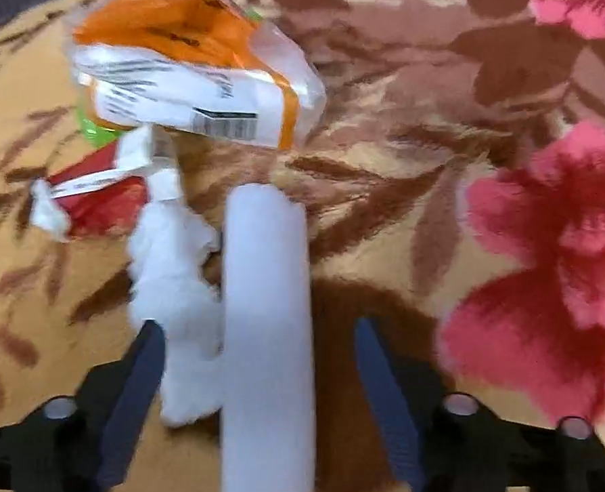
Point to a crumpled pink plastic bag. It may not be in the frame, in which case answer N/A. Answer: N/A
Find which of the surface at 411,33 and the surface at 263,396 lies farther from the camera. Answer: The surface at 411,33.
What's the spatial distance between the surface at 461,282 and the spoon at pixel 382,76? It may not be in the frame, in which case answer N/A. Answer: N/A
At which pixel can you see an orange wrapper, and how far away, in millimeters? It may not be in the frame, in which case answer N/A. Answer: 189,73, 155 mm
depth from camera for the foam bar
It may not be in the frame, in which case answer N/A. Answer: 130 mm.
